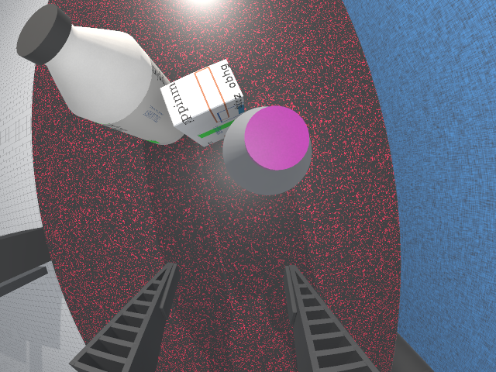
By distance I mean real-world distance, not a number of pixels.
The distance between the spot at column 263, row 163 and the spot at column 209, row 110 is 7.4 centimetres.
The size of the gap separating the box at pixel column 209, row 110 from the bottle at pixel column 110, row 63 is 0.5 centimetres.
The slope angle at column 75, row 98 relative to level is 65 degrees.
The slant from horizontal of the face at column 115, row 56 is 64 degrees.
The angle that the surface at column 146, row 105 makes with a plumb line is 0 degrees.
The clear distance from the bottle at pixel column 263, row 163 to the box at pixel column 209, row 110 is 1.1 centimetres.
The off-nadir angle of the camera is 2 degrees.
